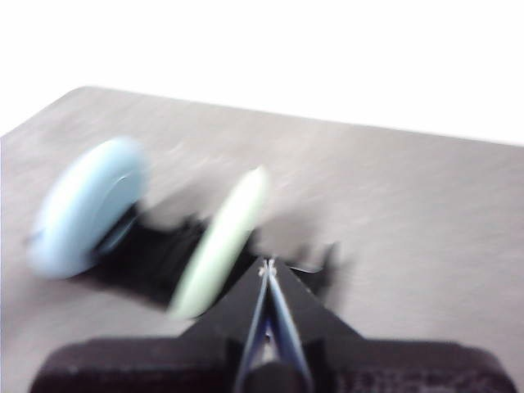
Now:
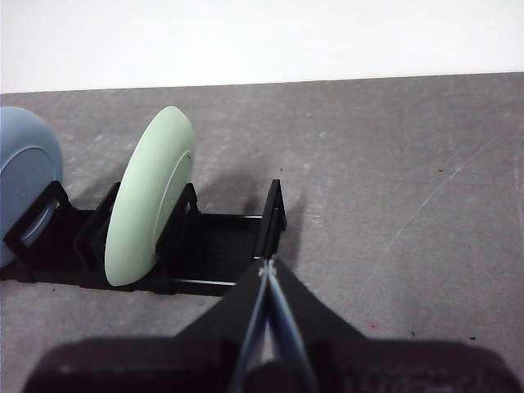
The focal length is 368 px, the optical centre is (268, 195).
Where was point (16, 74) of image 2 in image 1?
[105, 74]
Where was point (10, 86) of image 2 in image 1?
[97, 82]
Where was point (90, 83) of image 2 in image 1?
[169, 92]
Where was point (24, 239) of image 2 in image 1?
[104, 252]
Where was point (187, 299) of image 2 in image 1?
hidden
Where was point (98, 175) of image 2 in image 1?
[168, 192]
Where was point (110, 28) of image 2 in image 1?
[196, 49]
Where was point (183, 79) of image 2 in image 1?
[254, 104]
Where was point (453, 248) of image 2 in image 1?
[489, 340]
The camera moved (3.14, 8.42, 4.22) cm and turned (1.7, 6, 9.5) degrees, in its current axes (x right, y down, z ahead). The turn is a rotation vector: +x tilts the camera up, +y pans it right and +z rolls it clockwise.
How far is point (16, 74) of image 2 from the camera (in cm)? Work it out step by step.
In image 1: (105, 74)
Lens distortion: small
Corrected for the turn = (105, 74) rotated by (-1.7, -6, -9.5) degrees = (40, 113)
Disparity in y = 113 - 74 = 39 px
Pixels from centre = 113 - 195 = -82 px
Depth = (focal length · move down - pixels from centre · move ahead) / disparity = (368 · 8.42 - (-82) · 4.22) / 39 = (3098.56 - (-346.04)) / 39 = 3444.6 / 39 = 88.3 cm
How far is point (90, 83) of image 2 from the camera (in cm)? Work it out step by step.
In image 1: (169, 92)
Lens distortion: small
Corrected for the turn = (169, 92) rotated by (-1.7, -6, -9.5) degrees = (112, 122)
Disparity in y = 122 - 83 = 39 px
Pixels from centre = 122 - 195 = -73 px
Depth = (focal length · move down - pixels from centre · move ahead) / disparity = (368 · 8.42 - (-73) · 4.22) / 39 = (3098.56 - (-308.06)) / 39 = 3406.62 / 39 = 87.3 cm
